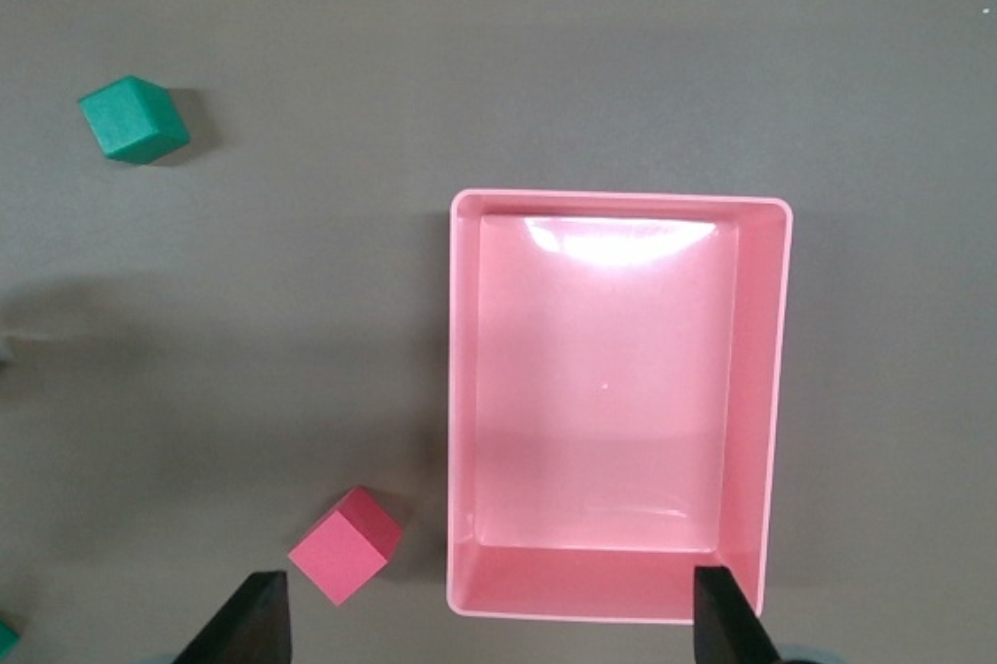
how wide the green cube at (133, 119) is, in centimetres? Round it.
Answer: About 7 centimetres.
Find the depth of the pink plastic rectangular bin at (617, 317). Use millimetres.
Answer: About 585 millimetres.
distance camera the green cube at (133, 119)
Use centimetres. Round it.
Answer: About 53 centimetres.
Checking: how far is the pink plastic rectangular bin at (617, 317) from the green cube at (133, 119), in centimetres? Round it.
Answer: About 42 centimetres.
